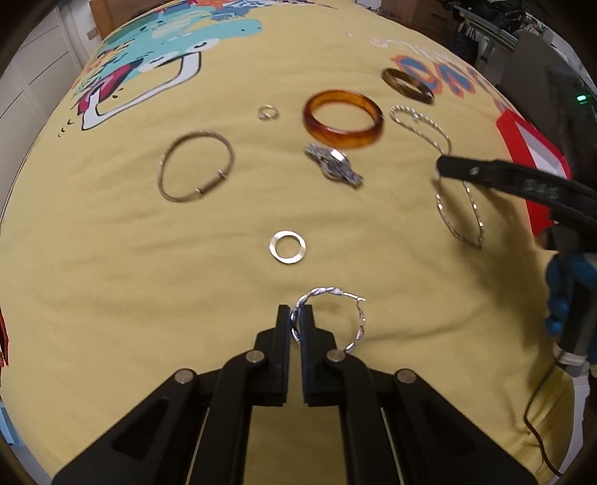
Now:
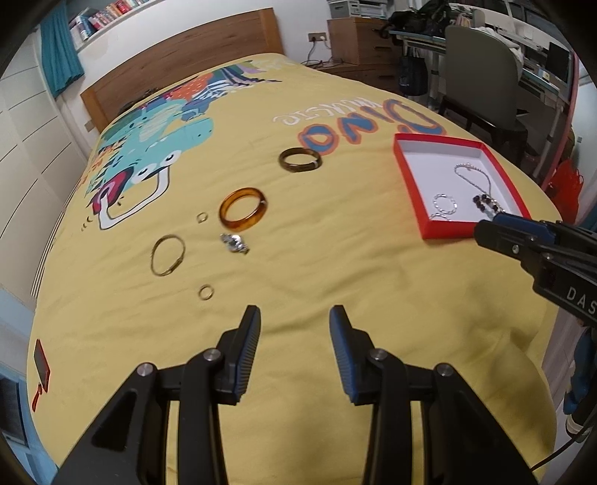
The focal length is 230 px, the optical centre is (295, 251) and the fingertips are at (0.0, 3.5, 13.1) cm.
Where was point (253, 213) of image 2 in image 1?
[367, 129]
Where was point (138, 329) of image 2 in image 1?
[130, 306]
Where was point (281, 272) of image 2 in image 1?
[428, 236]
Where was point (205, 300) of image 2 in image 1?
[288, 264]
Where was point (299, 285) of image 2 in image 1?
[450, 263]
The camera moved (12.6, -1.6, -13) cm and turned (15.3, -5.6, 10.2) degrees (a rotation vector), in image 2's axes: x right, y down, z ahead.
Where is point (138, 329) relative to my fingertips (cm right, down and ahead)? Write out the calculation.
Match in image 1: (130, 306)
Lens distortion: too large to triangulate
Depth by eye ≈ 25.6 cm
Right of the camera ≈ -22.3 cm
Down from the camera ≈ 11.1 cm
Offset = (right, down, depth) - fingertips = (-22.3, 11.1, 25.6) - (0.0, 3.5, 13.1) = (-22.3, 7.6, 12.5) cm
Between the fingers? no
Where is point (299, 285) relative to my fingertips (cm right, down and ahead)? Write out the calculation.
Match in image 1: (450, 263)
Lens distortion: too large to triangulate
Depth by eye ≈ 25.6 cm
Right of the camera = (x - centre x) × depth / focal length = (299 - 295) × 25.6 / 230 = 0.4 cm
Down from the camera = (y - centre y) × depth / focal length = (285 - 251) × 25.6 / 230 = 3.8 cm
Offset = (right, down, depth) - fingertips = (0.4, 3.8, 25.6) - (0.0, 3.5, 13.1) = (0.4, 0.3, 12.5) cm
Between the fingers? no
